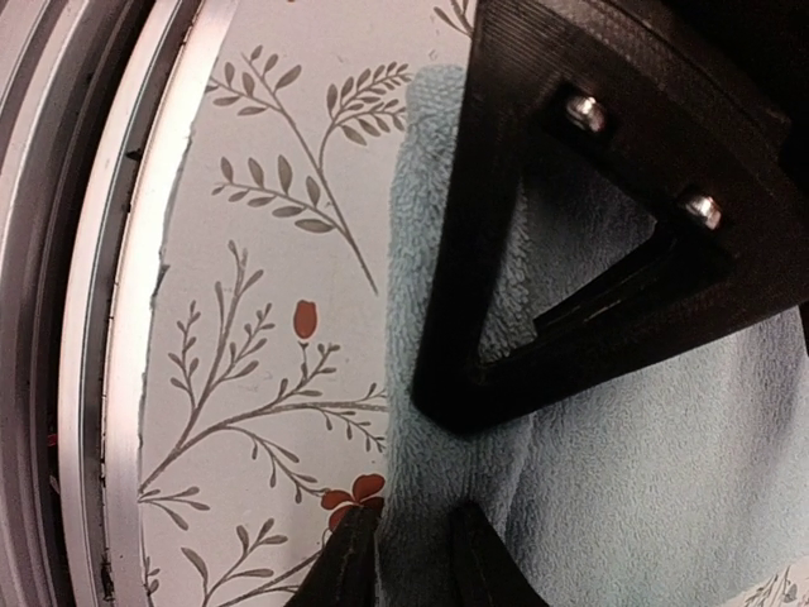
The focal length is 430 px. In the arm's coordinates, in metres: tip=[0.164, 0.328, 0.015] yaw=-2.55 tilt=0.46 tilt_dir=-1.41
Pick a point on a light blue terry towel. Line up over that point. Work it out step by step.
Light blue terry towel: at (652, 490)
Going straight down, the gripper lands at: (412, 521)
Gap right in the image ≈ 0.071 m
Gap up in the image ≈ -0.006 m (measured in the arm's xy plane; from this camera angle, the point appears above the landing spot)
Image right, in the arm's axes = (cos(yaw), sin(yaw)) = (cos(-2.55), sin(-2.55)) = (-0.830, -0.558)
Image up, in the arm's axes = (-sin(yaw), cos(yaw)) = (0.558, -0.830)
Move = gap right × image right + gap up × image up = 0.071 × (-0.830, -0.558) + (-0.006) × (0.558, -0.830) = (-0.062, -0.035) m
New position = tip + move = (0.164, 0.328) + (-0.062, -0.035) = (0.102, 0.293) m
Length of the move = √((-0.062)² + (-0.035)²) = 0.071 m
Lined up before the move (within 0.02 m)? 0.071 ≥ 0.02, so no
